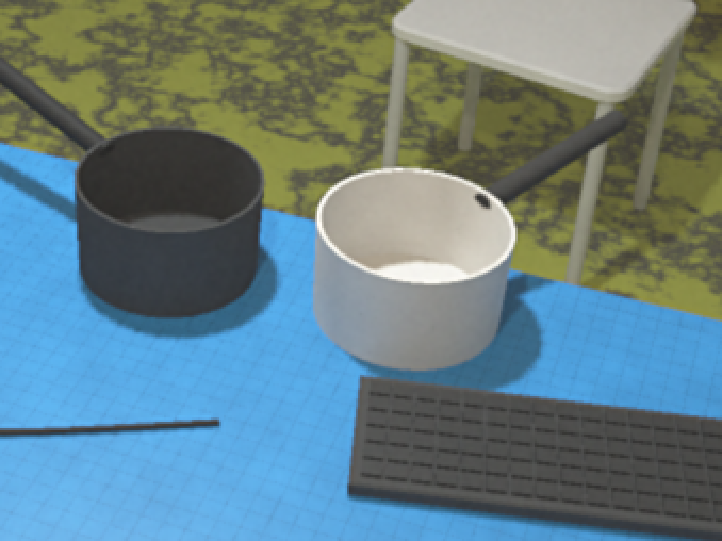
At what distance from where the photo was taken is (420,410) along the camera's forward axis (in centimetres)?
130.5

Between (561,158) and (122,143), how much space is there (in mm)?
401

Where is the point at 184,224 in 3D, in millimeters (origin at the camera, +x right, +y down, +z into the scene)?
(-167, -43, 1506)

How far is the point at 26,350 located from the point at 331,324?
0.861 ft

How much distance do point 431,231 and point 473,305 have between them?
0.491ft

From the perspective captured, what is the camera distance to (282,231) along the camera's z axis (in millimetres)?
1518

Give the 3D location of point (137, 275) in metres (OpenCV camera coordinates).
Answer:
(-0.193, 0.005, 1.370)

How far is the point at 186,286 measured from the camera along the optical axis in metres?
1.378

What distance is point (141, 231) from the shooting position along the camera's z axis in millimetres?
1339

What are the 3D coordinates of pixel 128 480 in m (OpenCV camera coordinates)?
(-0.180, 0.163, 1.234)

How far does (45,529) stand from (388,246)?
45.6cm

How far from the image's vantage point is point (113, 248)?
1.361 m

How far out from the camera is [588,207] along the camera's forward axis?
282.0cm

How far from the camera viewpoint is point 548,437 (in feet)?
4.241

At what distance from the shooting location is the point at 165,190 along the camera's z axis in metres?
1.509

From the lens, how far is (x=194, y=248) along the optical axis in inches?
53.33
